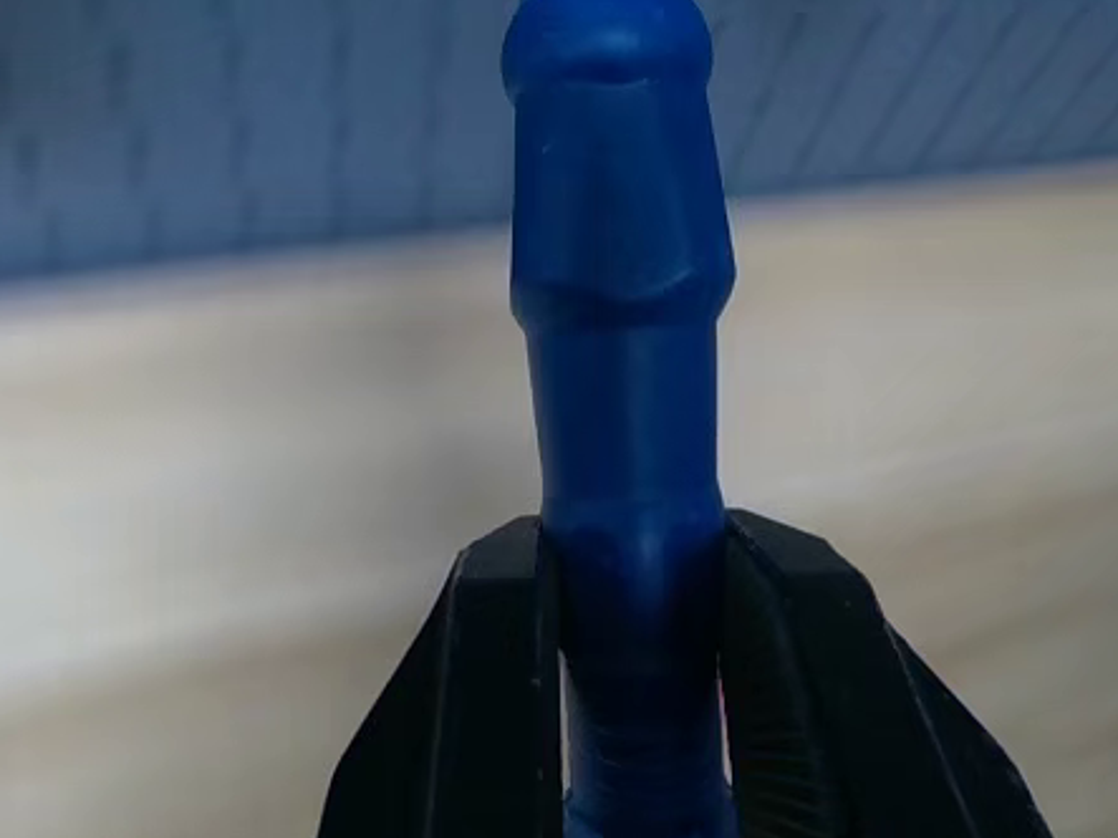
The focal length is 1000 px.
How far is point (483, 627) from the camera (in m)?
0.07
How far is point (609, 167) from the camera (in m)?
0.09
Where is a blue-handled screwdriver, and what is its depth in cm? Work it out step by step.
Position in the image: (619, 357)
Edges: (544, 507), (721, 499)
Apparent size = √((721 - 544)² + (507 - 499)²) = 177 px
True size ≈ 1.7 cm
Distance = focal length · true size / apparent size = 1000 · 1.7 / 177 = 9.6 cm
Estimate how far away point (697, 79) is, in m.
0.09
